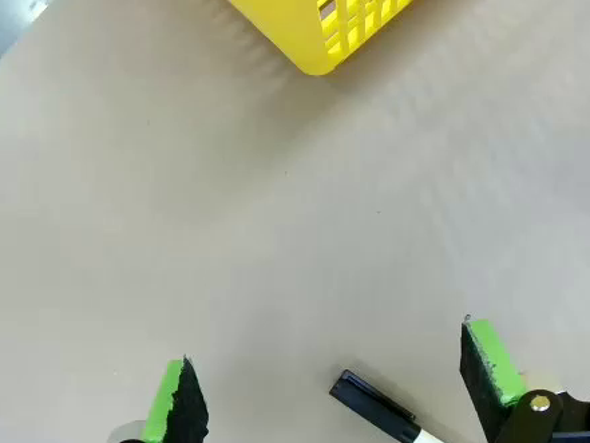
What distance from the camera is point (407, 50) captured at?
0.247m

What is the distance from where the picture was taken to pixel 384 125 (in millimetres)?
247

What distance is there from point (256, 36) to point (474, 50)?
124 mm

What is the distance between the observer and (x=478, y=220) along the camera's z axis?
23.4 centimetres

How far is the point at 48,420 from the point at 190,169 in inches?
7.63

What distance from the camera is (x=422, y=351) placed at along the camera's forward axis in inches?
9.25

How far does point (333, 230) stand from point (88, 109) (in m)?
0.173

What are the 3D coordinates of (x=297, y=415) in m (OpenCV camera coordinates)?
(0.001, 0.104, 0.245)

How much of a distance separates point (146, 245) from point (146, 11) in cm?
15.0

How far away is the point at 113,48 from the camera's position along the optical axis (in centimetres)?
28.4

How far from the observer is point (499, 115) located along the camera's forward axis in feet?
0.772

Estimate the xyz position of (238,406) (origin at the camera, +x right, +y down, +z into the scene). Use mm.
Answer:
(-30, 101, 251)

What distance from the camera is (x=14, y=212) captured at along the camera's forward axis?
0.954 ft

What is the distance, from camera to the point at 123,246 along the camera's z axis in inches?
10.69

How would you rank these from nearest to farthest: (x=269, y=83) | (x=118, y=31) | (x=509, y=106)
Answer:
(x=509, y=106), (x=269, y=83), (x=118, y=31)

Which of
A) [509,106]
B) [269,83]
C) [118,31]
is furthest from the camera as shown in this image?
[118,31]

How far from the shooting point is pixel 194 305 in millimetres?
260

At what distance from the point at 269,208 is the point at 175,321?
0.272 feet

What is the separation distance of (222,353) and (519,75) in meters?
0.221

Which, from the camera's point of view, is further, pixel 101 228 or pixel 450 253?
pixel 101 228

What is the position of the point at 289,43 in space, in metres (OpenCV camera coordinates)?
(-0.002, -0.081, 0.211)

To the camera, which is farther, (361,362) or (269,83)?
(269,83)
